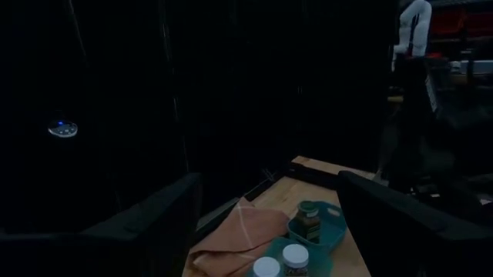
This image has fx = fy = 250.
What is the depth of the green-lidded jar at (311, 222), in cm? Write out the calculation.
Real span ≈ 4.7 cm
Endpoints: (299, 222), (320, 222)
Span in the image = 320 - 299 = 21 px
Depth = focal length × real span / span in the image = 250 × 4.7 / 21 = 56.0 cm
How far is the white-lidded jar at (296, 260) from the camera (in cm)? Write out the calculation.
Real span ≈ 4.2 cm
Endpoints: (283, 260), (308, 260)
Span in the image = 308 - 283 = 25 px
Depth = focal length × real span / span in the image = 250 × 4.2 / 25 = 42.0 cm
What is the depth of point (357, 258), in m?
0.556
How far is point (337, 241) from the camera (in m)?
0.554
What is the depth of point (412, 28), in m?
2.215
